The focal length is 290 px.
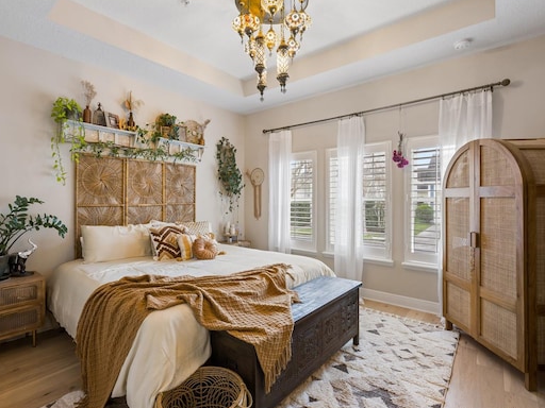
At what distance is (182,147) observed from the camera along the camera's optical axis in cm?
416

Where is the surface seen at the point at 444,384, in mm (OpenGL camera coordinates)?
(1220, -1279, -2083)

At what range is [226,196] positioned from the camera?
4.87m

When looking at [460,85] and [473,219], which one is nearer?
[473,219]

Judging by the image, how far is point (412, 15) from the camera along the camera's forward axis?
109 inches

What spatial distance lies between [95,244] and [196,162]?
6.20 feet

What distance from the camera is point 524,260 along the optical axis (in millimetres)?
2052

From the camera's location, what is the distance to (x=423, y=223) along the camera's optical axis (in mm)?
3397

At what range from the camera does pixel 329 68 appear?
3.41 m

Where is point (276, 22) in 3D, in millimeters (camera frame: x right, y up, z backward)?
(32, 1590, -2517)

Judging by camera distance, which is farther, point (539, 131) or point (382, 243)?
point (382, 243)

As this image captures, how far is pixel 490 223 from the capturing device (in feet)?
7.74

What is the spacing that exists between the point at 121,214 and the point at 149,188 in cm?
48

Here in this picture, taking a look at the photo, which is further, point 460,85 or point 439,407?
point 460,85

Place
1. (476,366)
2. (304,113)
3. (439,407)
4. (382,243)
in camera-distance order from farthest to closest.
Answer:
(304,113) > (382,243) > (476,366) > (439,407)

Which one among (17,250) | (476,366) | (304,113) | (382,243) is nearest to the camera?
(476,366)

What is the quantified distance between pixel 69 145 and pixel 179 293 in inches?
93.6

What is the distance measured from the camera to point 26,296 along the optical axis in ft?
8.29

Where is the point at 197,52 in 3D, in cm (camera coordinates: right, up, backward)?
(-91, 183, -347)

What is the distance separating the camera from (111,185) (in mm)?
3455

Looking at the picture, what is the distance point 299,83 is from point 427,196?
211 cm

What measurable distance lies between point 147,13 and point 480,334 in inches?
163

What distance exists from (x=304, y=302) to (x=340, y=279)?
70 centimetres
